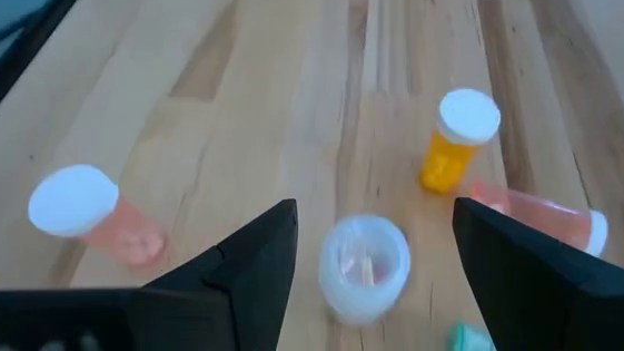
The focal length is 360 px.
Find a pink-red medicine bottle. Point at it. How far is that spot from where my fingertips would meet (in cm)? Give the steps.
Where the fingertips would meet: pixel (382, 212), depth ≈ 10.9 cm
Pink-red medicine bottle: pixel (79, 207), depth ≈ 13.0 cm
Ahead = object depth − fingertip depth = 13.0 − 10.9 = 2.1 cm
Right of the fingertips ≈ -10.9 cm
Down from the fingertips ≈ 0.2 cm
Distance = √(ahead² + right² + down²) = √(2.1² + (-10.9)² + 0.2²) = 11.1 cm
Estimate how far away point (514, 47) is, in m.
0.263
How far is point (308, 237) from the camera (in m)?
0.186
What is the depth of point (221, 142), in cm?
21.4
